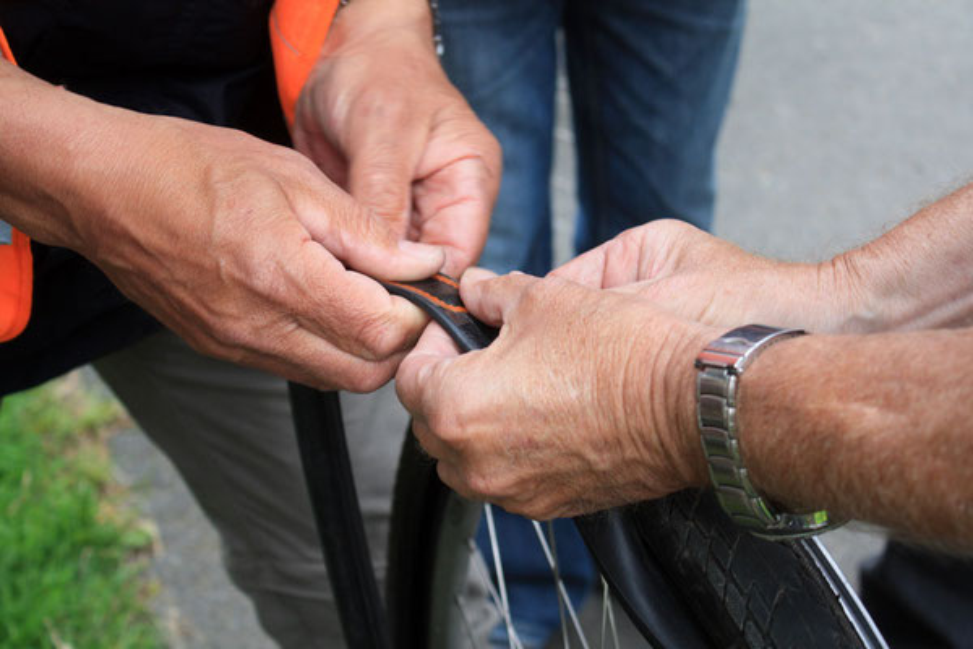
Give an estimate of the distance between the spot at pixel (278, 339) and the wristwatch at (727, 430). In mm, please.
219 mm
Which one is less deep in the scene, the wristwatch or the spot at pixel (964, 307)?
The wristwatch
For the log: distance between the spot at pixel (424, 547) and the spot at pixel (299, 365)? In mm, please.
154 mm
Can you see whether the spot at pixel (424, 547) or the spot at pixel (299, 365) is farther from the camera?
The spot at pixel (424, 547)
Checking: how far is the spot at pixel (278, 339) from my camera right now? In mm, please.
651 mm
